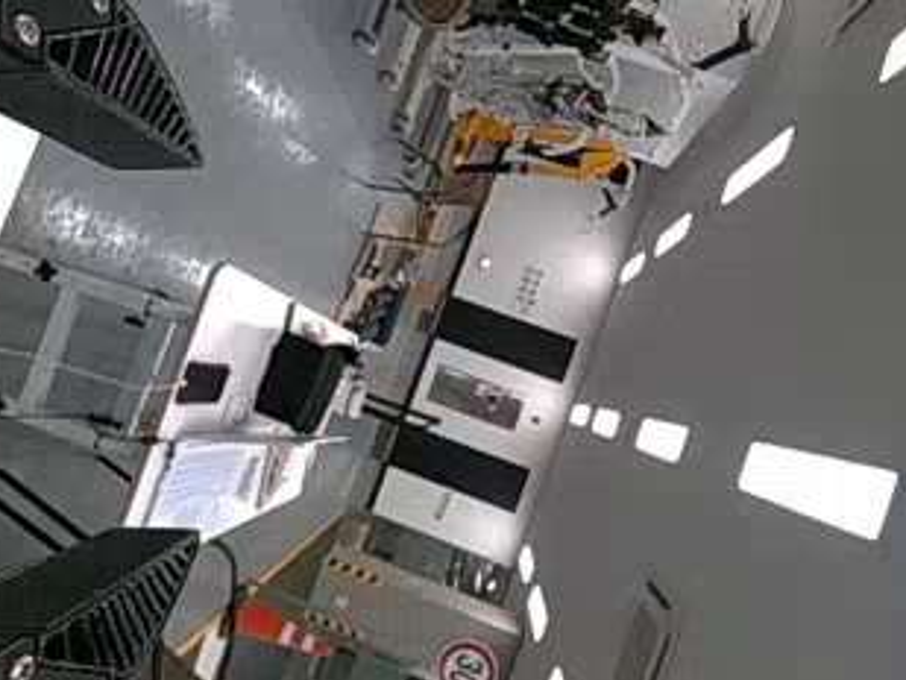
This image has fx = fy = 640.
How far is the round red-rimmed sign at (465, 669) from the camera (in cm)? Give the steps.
Real size: about 44.5 cm
Opposite edges: (438, 669), (496, 669)
Size in the image = 496 - 438 = 58 px
Depth = focal length * real size / size in the image = 640 * 44.5 / 58 = 491.0 cm
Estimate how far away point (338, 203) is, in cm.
373.2
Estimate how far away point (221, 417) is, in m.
1.294
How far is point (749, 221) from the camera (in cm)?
482.2
